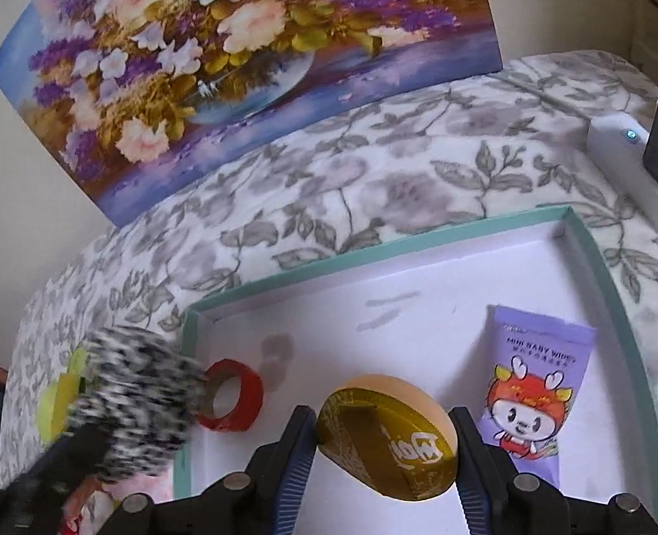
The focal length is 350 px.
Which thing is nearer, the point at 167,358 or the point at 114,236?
the point at 167,358

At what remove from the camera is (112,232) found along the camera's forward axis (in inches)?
20.68

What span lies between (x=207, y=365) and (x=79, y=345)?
29.7 cm

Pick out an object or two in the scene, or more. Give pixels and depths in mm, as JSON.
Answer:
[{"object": "gold puff", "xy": [388, 449], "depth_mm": 90}, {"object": "tray", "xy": [618, 320], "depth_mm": 144}]

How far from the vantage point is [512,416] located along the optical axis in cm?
13.6

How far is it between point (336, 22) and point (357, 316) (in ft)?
1.00

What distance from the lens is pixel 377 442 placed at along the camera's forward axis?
9.2 centimetres

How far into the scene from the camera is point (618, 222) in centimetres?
19.2

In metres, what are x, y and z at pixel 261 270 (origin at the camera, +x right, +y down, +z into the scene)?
(-0.059, 0.002, 0.305)

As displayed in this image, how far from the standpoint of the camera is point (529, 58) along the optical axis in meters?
0.33

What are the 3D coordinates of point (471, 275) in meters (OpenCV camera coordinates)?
(0.092, 0.004, 0.217)

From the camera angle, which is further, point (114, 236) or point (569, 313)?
point (114, 236)

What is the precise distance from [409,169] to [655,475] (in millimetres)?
287

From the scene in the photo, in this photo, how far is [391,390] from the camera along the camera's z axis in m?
0.09

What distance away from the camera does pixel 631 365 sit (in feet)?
0.42

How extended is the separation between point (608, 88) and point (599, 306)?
11.44 inches

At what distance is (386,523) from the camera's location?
0.16m

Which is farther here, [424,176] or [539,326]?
[424,176]
